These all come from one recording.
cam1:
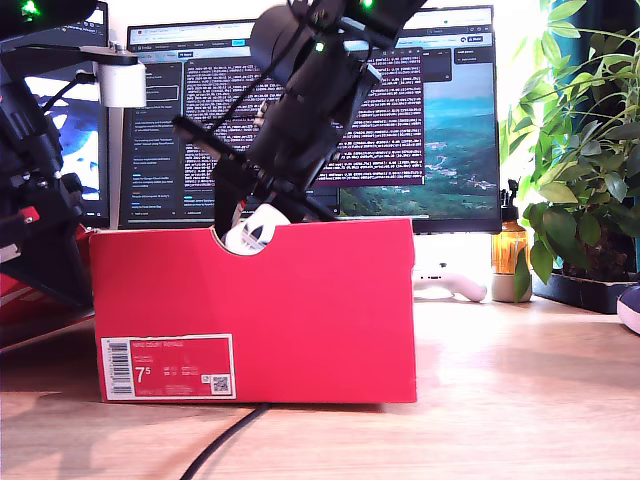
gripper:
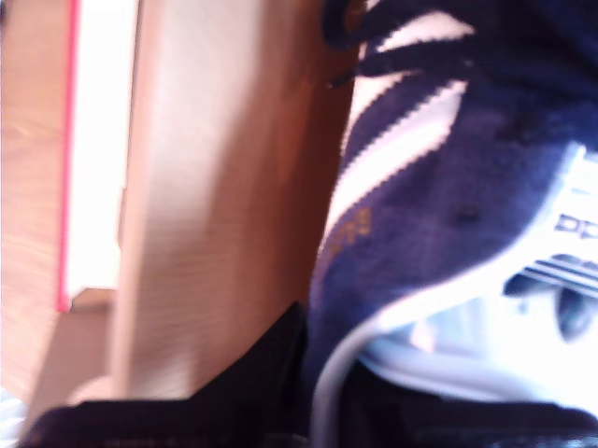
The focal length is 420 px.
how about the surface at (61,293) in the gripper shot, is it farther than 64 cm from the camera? No
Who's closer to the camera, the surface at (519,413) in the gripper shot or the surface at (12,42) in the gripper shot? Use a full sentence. Depth-wise, of the surface at (519,413) in the gripper shot and the surface at (12,42) in the gripper shot, the nearer is the surface at (519,413) in the gripper shot.
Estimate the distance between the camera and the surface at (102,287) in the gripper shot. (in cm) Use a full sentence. The surface at (102,287) in the gripper shot is at a depth of 32.7 cm.
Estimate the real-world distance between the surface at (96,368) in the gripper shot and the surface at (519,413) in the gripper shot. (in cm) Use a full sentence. The distance from the surface at (96,368) in the gripper shot to the surface at (519,413) in the gripper shot is 25.2 cm.
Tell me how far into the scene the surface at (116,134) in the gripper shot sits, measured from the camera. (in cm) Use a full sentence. From where the picture was taken, the surface at (116,134) in the gripper shot is about 29.5 cm away.
